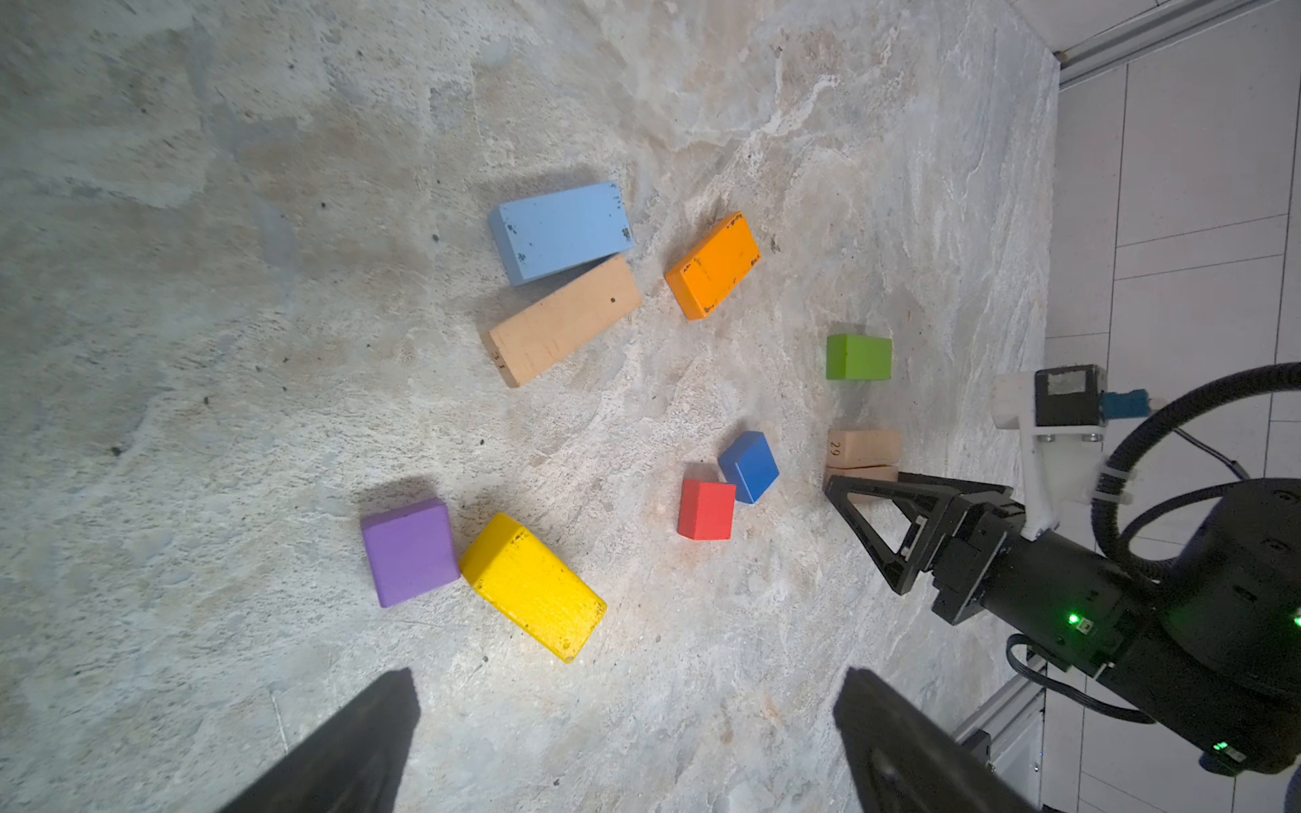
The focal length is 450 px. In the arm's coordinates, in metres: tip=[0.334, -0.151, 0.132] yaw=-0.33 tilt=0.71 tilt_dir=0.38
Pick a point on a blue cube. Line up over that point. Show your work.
Blue cube: pixel (747, 466)
Spot straight below the gripper: (484, 570)
Offset right in the image ≈ 0.157 m
Offset up in the image ≈ 0.028 m
Image right, in the arm's axes = (cos(yaw), sin(yaw)) = (cos(-0.33), sin(-0.33)) = (0.946, -0.324)
Image up, in the arm's axes = (-sin(yaw), cos(yaw)) = (0.324, 0.946)
Move = offset right × image right + offset up × image up = 0.157 × (0.946, -0.324) + 0.028 × (0.324, 0.946) = (0.158, -0.024) m
New position = tip + move = (0.334, -0.151) + (0.158, -0.024) = (0.492, -0.175) m
Length of the move = √(0.158² + (-0.024)²) = 0.160 m
Already lined up (within 0.02 m)? 0.160 ≥ 0.02, so no
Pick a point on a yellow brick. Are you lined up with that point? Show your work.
Yellow brick: pixel (532, 586)
Spot straight below the gripper: (484, 570)
Offset right in the image ≈ 0.019 m
Offset up in the image ≈ -0.008 m
Image right, in the arm's axes = (cos(yaw), sin(yaw)) = (cos(-0.33), sin(-0.33)) = (0.946, -0.324)
Image up, in the arm's axes = (-sin(yaw), cos(yaw)) = (0.324, 0.946)
Move = offset right × image right + offset up × image up = 0.019 × (0.946, -0.324) + (-0.008) × (0.324, 0.946) = (0.015, -0.014) m
New position = tip + move = (0.334, -0.151) + (0.015, -0.014) = (0.349, -0.165) m
Length of the move = √(0.015² + (-0.014)²) = 0.021 m
Lined up (within 0.02 m)? 0.021 ≥ 0.02, so no
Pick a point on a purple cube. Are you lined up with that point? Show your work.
Purple cube: pixel (410, 551)
Spot straight below the gripper: (484, 570)
Offset right in the image ≈ -0.024 m
Offset up in the image ≈ 0.008 m
Image right, in the arm's axes = (cos(yaw), sin(yaw)) = (cos(-0.33), sin(-0.33)) = (0.946, -0.324)
Image up, in the arm's axes = (-sin(yaw), cos(yaw)) = (0.324, 0.946)
Move = offset right × image right + offset up × image up = -0.024 × (0.946, -0.324) + 0.008 × (0.324, 0.946) = (-0.020, 0.015) m
New position = tip + move = (0.334, -0.151) + (-0.020, 0.015) = (0.314, -0.136) m
Length of the move = √((-0.020)² + 0.015²) = 0.025 m
Lined up (within 0.02 m)? 0.025 ≥ 0.02, so no
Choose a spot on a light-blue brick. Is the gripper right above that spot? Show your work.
Light-blue brick: pixel (561, 230)
Spot straight below the gripper: (484, 570)
Offset right in the image ≈ 0.037 m
Offset up in the image ≈ 0.131 m
Image right, in the arm's axes = (cos(yaw), sin(yaw)) = (cos(-0.33), sin(-0.33)) = (0.946, -0.324)
Image up, in the arm's axes = (-sin(yaw), cos(yaw)) = (0.324, 0.946)
Move = offset right × image right + offset up × image up = 0.037 × (0.946, -0.324) + 0.131 × (0.324, 0.946) = (0.077, 0.112) m
New position = tip + move = (0.334, -0.151) + (0.077, 0.112) = (0.411, -0.039) m
Length of the move = √(0.077² + 0.112²) = 0.136 m
Lined up (within 0.02 m)? 0.136 ≥ 0.02, so no
